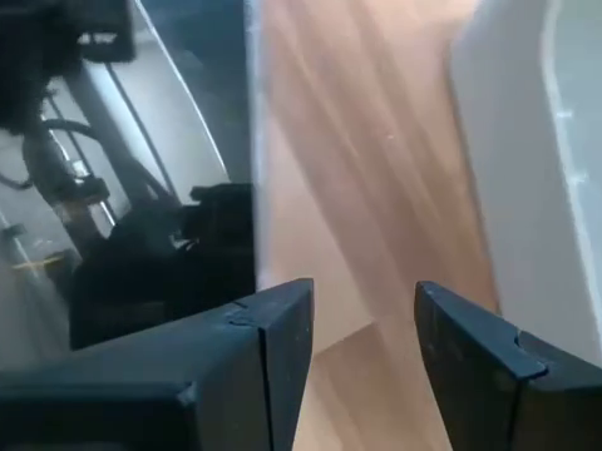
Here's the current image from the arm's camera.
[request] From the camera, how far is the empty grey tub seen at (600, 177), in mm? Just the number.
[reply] 160
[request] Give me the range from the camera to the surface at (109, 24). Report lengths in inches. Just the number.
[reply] 5.6
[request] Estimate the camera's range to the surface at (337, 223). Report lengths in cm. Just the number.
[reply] 15.2
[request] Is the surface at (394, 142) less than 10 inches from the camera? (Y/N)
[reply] Y.
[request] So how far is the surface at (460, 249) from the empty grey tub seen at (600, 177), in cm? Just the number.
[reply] 6.8
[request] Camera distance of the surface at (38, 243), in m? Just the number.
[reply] 0.138
